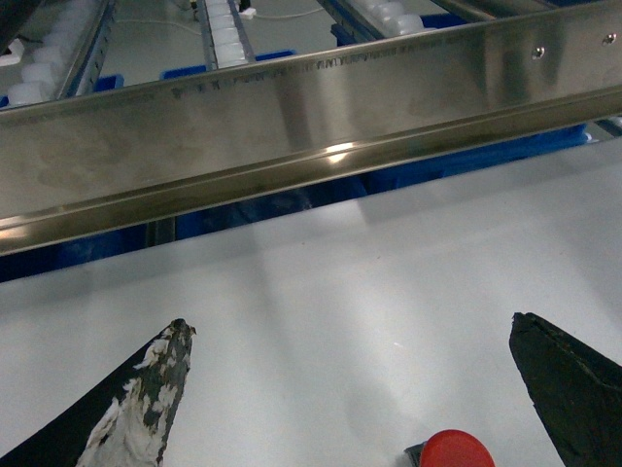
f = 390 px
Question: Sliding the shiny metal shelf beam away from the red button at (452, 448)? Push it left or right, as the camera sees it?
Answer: Left

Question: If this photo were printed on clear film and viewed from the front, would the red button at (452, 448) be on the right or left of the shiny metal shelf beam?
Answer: Right

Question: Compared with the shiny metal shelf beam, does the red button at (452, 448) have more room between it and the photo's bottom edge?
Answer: No

